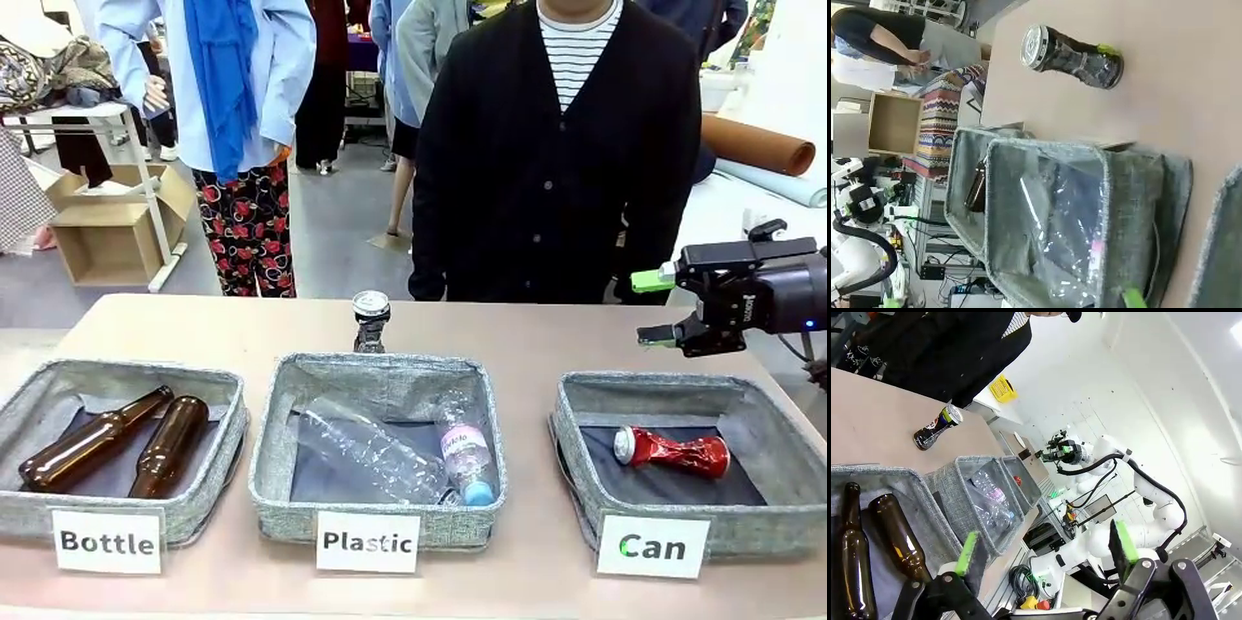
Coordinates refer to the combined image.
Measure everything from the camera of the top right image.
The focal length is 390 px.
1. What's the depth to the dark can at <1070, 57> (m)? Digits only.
0.477
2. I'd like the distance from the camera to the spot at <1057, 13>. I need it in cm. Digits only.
69.3
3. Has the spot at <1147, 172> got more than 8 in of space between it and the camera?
Yep
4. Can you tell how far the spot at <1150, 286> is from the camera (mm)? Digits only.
368
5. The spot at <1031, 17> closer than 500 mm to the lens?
Nope
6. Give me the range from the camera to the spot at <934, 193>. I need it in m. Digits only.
2.163
